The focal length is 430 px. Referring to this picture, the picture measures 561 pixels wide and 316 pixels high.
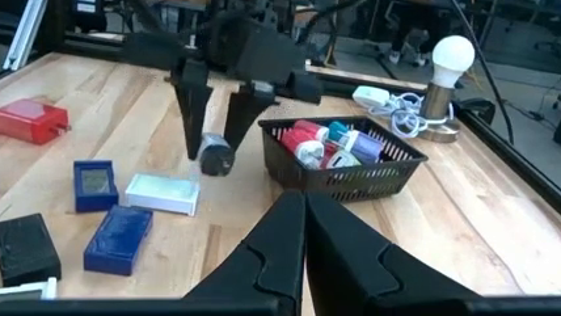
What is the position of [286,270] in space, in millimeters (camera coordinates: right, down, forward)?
(1, 17, 66)

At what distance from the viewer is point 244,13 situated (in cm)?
35.0

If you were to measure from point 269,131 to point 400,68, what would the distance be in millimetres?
4013

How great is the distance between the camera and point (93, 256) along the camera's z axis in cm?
29.9

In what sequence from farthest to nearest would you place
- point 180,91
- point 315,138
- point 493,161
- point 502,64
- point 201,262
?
1. point 502,64
2. point 493,161
3. point 315,138
4. point 180,91
5. point 201,262

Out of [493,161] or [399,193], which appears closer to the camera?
[399,193]

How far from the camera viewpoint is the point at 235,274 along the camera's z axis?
65 mm

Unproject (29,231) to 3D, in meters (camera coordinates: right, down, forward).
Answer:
(-0.182, 0.053, 0.306)

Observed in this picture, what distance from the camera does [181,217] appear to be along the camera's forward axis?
38.0 cm

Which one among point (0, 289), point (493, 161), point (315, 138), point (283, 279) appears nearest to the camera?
point (283, 279)

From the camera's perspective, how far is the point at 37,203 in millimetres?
359

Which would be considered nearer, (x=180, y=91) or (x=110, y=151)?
(x=180, y=91)

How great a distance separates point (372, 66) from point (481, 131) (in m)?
3.52

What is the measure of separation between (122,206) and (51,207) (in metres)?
0.06

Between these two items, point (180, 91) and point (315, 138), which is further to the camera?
point (315, 138)

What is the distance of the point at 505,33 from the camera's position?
14.042 ft

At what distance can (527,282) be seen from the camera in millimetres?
386

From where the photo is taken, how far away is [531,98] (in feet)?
13.44

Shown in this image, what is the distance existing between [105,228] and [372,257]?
0.970ft

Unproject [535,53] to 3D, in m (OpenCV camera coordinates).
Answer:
(2.555, -1.052, 4.257)

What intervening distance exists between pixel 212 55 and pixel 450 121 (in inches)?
18.97

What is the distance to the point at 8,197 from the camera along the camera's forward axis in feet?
1.18

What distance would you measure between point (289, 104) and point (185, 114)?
0.34 metres
